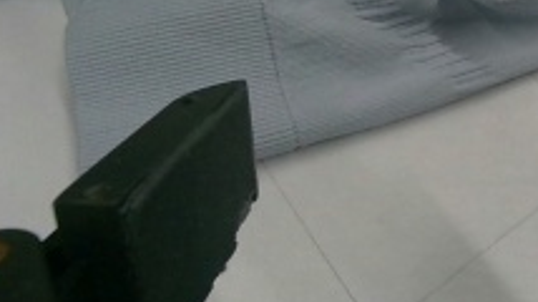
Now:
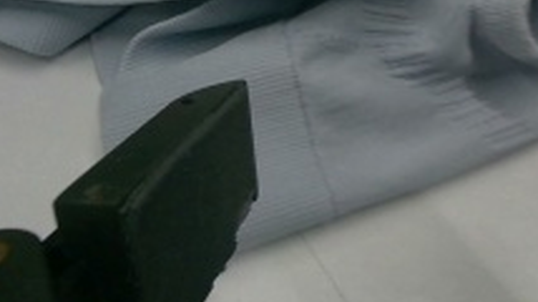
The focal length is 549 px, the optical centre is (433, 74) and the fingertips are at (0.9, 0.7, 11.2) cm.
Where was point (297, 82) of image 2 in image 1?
[264, 14]
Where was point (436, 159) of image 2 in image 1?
[399, 99]
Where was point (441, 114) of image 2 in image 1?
[406, 55]
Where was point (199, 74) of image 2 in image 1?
[167, 5]
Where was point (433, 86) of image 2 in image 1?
[400, 29]
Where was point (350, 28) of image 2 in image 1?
out of view
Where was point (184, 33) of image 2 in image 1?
out of view
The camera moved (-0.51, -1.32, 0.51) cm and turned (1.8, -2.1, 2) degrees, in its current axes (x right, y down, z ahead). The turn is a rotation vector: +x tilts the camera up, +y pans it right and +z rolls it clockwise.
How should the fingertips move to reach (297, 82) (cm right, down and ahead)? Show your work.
Same point in image 1: (264, 14)
Lens distortion: small
With the camera's turn undone = (264, 14) rotated by (-1.8, 2.1, -2) degrees = (285, 37)
Disparity in y = 37 - 82 = -45 px
Pixels from centre = 37 - 74 = -37 px
Depth = (focal length * move down - pixels from centre * move ahead) / disparity = (549 * (-1.32) - (-37) * 0.51) / (-45) = (-724.68 - (-18.87)) / (-45) = -705.81 / (-45) = 15.7 cm
Right of the camera = (x - centre x) * depth / focal length = (297 - 433) * 15.7 / 549 = -3.9 cm
Down from the camera = (y - centre y) * depth / focal length = (82 - 74) * 15.7 / 549 = 0.2 cm
Offset = (right, down, depth) - fingertips = (-3.9, 0.2, 15.7) - (0.9, 0.7, 11.2) = (-4.8, -0.5, 4.5) cm
Would closing now pinch that exact spot? no
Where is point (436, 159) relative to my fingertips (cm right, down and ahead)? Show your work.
Same point in image 1: (399, 99)
Lens distortion: small
With the camera's turn undone = (399, 99) rotated by (-1.8, 2.1, -2) degrees = (420, 117)
Disparity in y = 117 - 159 = -42 px
Pixels from centre = 117 - 74 = 43 px
Depth = (focal length * move down - pixels from centre * move ahead) / disparity = (549 * (-1.32) - 43 * 0.51) / (-42) = (-724.68 - 21.93) / (-42) = -746.61 / (-42) = 17.8 cm
Right of the camera = (x - centre x) * depth / focal length = (436 - 433) * 17.8 / 549 = 0.1 cm
Down from the camera = (y - centre y) * depth / focal length = (159 - 74) * 17.8 / 549 = 2.8 cm
Offset = (right, down, depth) - fingertips = (0.1, 2.8, 17.8) - (0.9, 0.7, 11.2) = (-0.8, 2.1, 6.6) cm
Would closing now pinch that exact spot? no
